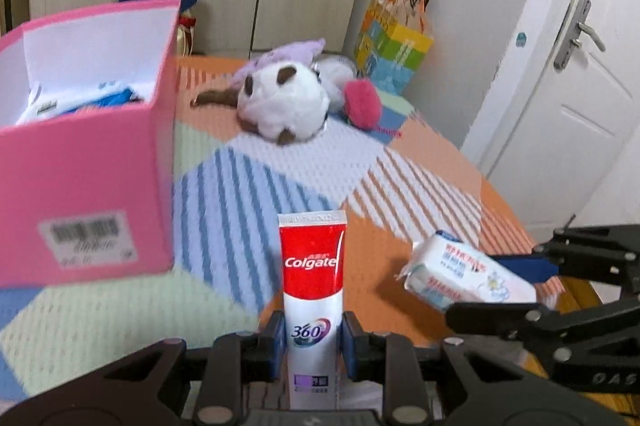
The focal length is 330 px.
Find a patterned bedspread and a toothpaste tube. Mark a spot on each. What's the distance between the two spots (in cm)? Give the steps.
Patterned bedspread: at (401, 183), depth ≈ 30.7 cm
Toothpaste tube: at (310, 237), depth ≈ 14.7 cm
Gap across the image ≈ 10.2 cm
Depth gap = 30.7 - 14.7 = 16.0 cm
Distance = √(gap across the image² + depth gap²) = √(10.2² + 16.0²) = 19.0 cm
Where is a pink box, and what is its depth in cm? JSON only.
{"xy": [63, 199], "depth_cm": 12.1}
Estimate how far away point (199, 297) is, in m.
0.184
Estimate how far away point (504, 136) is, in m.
0.710
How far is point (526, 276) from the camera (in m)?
0.177
